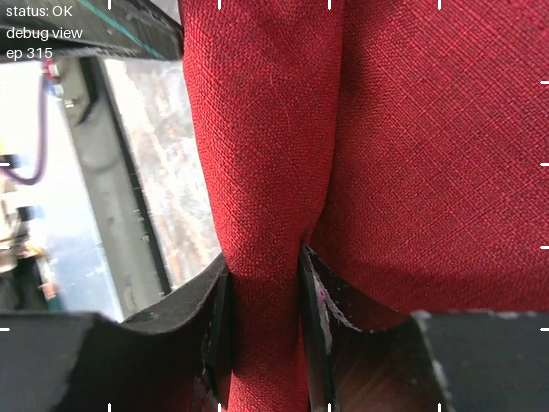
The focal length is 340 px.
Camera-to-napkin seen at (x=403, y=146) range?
approximately 11.0 centimetres
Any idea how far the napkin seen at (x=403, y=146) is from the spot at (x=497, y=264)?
approximately 4.6 centimetres
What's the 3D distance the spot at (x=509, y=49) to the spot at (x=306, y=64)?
approximately 5.4 centimetres
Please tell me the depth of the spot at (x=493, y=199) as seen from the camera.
approximately 9.7 centimetres
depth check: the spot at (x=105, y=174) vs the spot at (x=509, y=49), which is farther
the spot at (x=105, y=174)
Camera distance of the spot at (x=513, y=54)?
approximately 8.7 centimetres
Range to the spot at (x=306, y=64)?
approximately 10.2 centimetres
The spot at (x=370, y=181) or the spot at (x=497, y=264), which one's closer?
the spot at (x=497, y=264)
